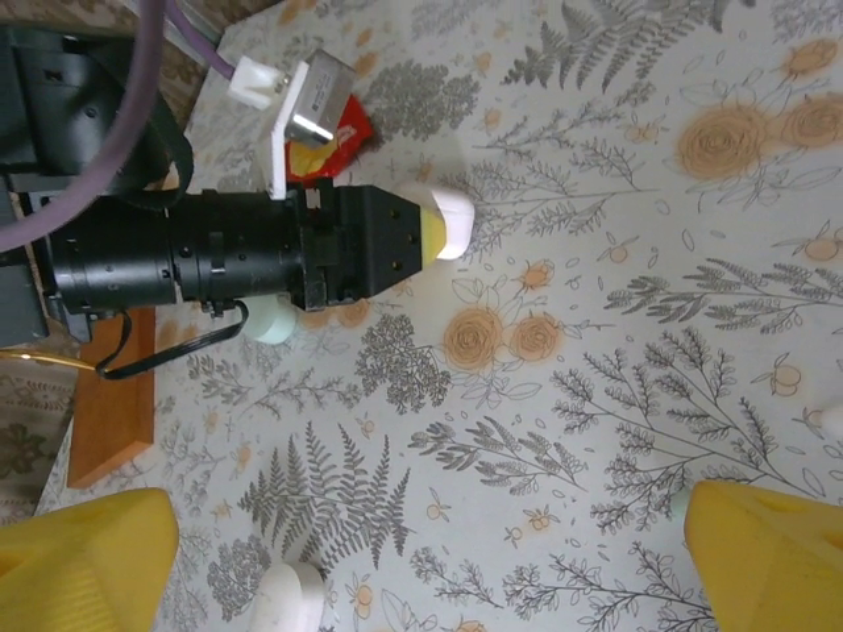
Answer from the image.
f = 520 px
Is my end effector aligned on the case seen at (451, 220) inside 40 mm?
Yes.
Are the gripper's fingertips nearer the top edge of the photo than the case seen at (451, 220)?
No.
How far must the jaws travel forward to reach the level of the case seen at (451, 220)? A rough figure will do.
Approximately 24 cm.
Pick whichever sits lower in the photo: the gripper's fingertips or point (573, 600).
Point (573, 600).
